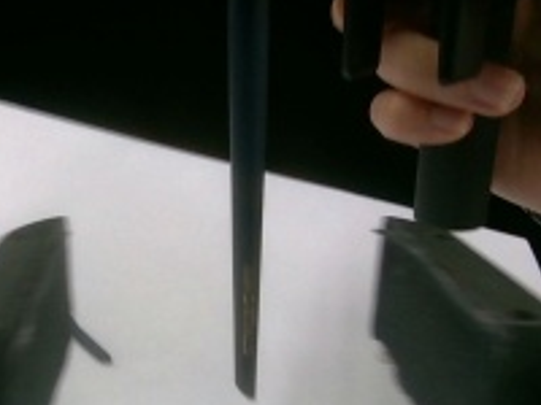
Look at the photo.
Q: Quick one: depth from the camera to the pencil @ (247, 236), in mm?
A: 133 mm.
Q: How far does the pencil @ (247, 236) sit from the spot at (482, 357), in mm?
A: It's about 65 mm.
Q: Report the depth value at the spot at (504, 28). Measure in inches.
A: 7.4 in.
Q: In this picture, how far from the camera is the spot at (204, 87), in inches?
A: I'd say 35.6 in.
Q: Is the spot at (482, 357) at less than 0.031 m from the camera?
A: No.
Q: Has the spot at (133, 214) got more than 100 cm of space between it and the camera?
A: No.
